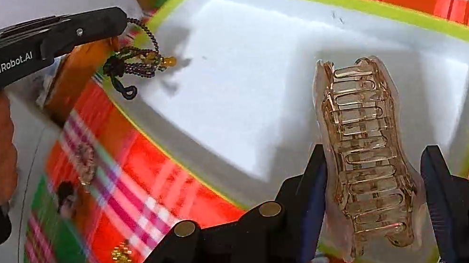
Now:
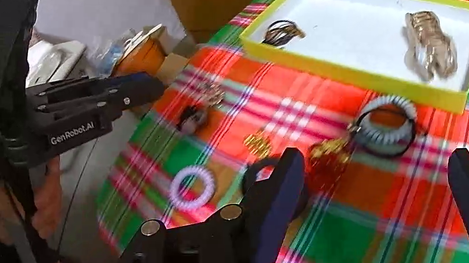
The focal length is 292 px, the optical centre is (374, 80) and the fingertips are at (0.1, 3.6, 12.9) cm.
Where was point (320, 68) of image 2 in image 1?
[185, 157]
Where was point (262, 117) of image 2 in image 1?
[127, 221]
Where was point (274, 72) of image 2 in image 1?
[143, 142]
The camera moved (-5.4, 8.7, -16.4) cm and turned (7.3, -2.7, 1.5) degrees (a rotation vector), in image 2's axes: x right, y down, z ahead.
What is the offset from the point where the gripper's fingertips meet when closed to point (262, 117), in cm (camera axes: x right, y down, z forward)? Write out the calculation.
In image 1: (127, 221)
Lens distortion: too large to triangulate
Depth ≈ 29.4 cm
Right of the camera ≈ -12.0 cm
Down from the camera ≈ 3.9 cm
Offset = (right, down, depth) − fingertips = (-12.0, 3.9, 29.4) − (0.1, 3.6, 12.9) = (-12.1, 0.3, 16.5) cm
Is that point where the fingertips would close? no
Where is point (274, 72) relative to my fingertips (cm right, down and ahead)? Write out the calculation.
In image 1: (143, 142)
Lens distortion: too large to triangulate
Depth ≈ 33.9 cm
Right of the camera ≈ -12.1 cm
Down from the camera ≈ -1.0 cm
Offset = (right, down, depth) − fingertips = (-12.1, -1.0, 33.9) − (0.1, 3.6, 12.9) = (-12.2, -4.6, 21.0) cm
Is that point where the fingertips would close? no
